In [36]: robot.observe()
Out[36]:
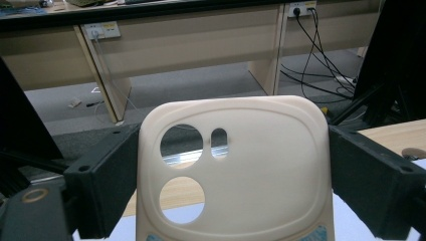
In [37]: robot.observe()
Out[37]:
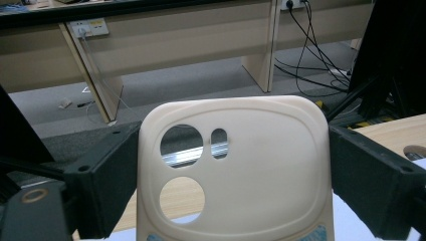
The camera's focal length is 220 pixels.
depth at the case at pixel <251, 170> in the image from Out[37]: 0.094 meters
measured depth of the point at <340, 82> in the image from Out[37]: 1.671 meters
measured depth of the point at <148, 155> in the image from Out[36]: 0.092 meters
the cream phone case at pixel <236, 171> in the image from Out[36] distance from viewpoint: 0.094 meters
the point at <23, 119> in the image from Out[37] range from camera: 0.916 meters
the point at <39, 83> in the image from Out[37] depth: 1.300 meters
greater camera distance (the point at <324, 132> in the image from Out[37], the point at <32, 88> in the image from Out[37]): The point at <32, 88> in the image from Out[37]
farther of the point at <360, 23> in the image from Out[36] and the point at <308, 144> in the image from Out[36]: The point at <360, 23> in the image from Out[36]
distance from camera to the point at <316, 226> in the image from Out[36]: 0.093 meters
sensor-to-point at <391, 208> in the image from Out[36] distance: 0.066 meters
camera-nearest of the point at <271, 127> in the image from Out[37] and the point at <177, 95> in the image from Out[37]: The point at <271, 127> in the image from Out[37]
